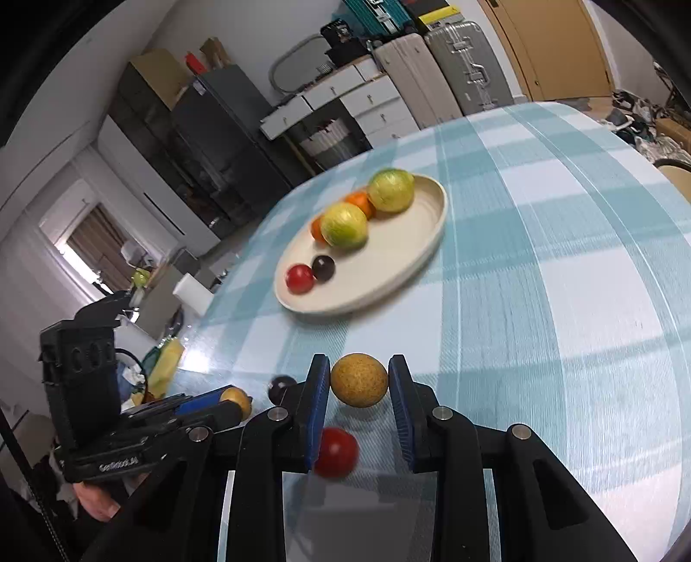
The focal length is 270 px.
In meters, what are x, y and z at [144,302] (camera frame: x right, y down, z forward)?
(-1.021, 0.011, 0.969)

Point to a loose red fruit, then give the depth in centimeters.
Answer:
(336, 452), 12.4 centimeters

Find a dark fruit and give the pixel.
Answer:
(281, 387)

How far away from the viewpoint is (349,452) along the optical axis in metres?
0.126

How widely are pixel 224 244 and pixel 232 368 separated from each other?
298.4cm

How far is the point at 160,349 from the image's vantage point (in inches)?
21.81

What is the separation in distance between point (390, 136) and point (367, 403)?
5.881 feet

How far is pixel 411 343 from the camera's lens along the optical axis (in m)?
0.176

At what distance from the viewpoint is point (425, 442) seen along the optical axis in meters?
0.070

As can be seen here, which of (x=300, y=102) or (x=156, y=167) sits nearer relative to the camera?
(x=300, y=102)

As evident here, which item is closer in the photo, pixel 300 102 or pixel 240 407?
pixel 240 407

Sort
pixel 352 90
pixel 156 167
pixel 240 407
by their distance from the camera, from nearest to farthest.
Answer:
1. pixel 240 407
2. pixel 352 90
3. pixel 156 167

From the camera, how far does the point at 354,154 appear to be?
1691 mm

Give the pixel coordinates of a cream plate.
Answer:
(414,255)

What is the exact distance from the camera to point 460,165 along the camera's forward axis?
29.0cm

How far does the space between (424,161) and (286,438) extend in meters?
0.388

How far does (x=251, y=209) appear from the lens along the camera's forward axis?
222.5cm

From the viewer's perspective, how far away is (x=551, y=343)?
0.393ft

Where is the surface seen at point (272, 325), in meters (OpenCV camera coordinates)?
(-0.094, 0.029, 0.283)

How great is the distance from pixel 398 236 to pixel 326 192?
0.283 m
